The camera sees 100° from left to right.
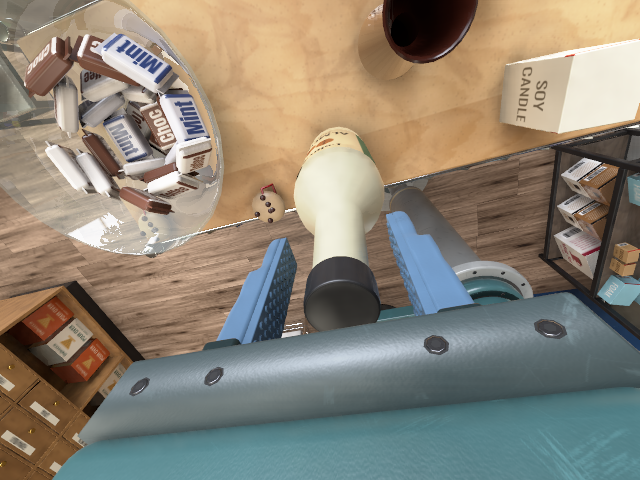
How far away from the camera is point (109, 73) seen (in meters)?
0.250

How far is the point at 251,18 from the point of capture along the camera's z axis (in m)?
0.291

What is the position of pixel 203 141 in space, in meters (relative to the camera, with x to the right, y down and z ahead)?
(-0.110, -0.093, 0.257)

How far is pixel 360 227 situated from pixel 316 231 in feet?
0.082

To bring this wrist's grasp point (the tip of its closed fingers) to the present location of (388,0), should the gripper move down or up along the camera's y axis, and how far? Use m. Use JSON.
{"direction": "up", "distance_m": 0.139}

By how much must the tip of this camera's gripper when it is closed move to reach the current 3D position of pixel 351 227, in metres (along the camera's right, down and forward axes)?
(0.006, -0.007, -0.010)

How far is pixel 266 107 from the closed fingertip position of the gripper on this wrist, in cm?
25.4

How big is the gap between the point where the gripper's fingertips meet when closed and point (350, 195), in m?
0.039

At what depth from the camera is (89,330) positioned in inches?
67.48

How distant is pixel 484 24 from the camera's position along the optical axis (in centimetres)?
28.3

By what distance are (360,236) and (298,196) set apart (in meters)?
0.077

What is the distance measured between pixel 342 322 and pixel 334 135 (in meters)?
0.209

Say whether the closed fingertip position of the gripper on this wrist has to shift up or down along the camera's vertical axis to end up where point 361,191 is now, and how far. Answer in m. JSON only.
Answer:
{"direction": "up", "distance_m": 0.033}

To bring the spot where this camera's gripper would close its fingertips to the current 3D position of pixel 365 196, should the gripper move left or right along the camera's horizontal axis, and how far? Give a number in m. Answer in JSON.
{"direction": "right", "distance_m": 0.020}

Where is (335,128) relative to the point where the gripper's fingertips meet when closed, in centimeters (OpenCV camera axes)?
(0.8, -13.4, 17.1)

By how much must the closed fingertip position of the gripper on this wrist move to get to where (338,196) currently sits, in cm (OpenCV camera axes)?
(0.1, -2.9, 2.2)

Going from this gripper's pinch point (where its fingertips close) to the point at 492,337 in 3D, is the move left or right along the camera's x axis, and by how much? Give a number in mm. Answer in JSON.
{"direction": "right", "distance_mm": 23}

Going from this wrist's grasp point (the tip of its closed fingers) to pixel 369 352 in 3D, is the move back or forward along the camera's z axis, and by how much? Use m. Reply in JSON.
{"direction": "back", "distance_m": 0.095}

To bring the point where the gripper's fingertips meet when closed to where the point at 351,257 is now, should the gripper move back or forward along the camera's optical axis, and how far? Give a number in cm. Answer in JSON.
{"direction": "back", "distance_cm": 3.8}

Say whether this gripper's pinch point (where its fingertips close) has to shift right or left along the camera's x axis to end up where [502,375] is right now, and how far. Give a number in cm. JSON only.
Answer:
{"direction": "right", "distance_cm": 2.1}
